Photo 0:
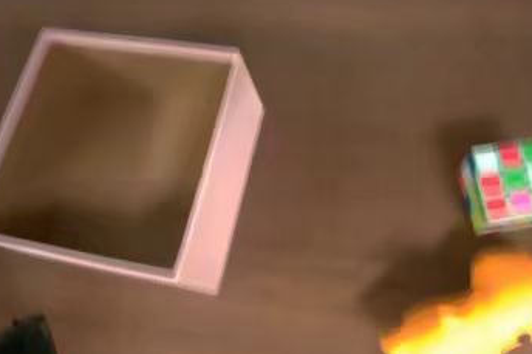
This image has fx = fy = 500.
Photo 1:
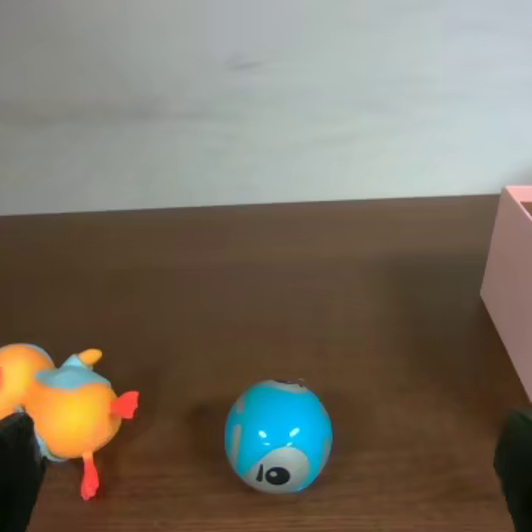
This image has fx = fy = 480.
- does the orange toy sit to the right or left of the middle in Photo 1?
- Left.
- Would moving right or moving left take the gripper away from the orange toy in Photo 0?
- Left.
